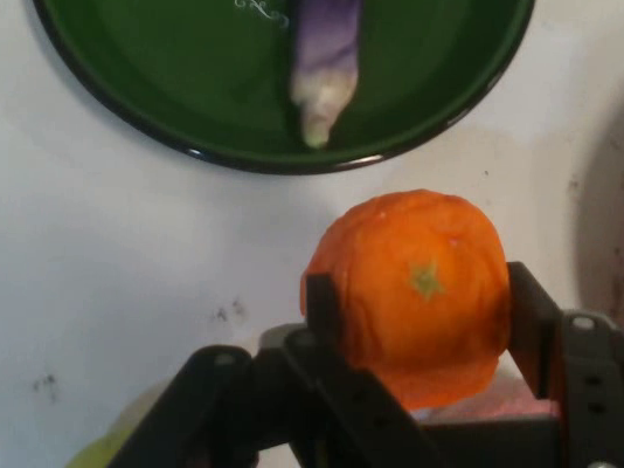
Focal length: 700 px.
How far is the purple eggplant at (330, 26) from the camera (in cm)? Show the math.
Physical size: about 2.8 cm
Endpoints: (294, 25), (359, 28)
Size in pixels = sqrt((359 - 294)^2 + (28 - 25)^2) = 65 px
Depth = focal length * physical size / size in pixels = 700 * 2.8 / 65 = 30.2 cm
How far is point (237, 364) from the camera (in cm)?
12.9
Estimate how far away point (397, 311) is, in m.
0.163
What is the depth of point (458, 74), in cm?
30.5
